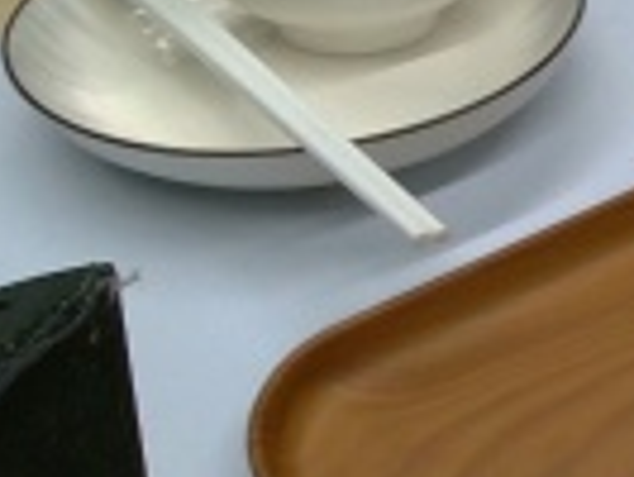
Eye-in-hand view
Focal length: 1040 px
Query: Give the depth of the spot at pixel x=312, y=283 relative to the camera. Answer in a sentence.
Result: The z-distance from the camera to the spot at pixel x=312, y=283 is 28 cm.
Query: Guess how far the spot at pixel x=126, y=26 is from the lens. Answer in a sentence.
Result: The z-distance from the camera to the spot at pixel x=126, y=26 is 39 cm.
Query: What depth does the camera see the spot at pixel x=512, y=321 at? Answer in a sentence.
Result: The spot at pixel x=512, y=321 lies at roughly 25 cm from the camera.
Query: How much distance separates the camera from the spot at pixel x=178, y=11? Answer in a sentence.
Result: Relative to the camera, the spot at pixel x=178, y=11 sits at a depth of 34 cm.
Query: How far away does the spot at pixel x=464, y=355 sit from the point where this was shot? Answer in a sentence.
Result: The spot at pixel x=464, y=355 is at a depth of 25 cm.
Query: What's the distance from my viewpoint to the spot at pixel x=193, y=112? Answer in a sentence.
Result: From the viewpoint of this photo, the spot at pixel x=193, y=112 is 35 cm away.
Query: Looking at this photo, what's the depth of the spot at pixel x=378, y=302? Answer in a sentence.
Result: The spot at pixel x=378, y=302 sits 27 cm from the camera.
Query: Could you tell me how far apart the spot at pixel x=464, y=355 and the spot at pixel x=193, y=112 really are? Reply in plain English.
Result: Straight-line distance, the spot at pixel x=464, y=355 to the spot at pixel x=193, y=112: 14 cm.
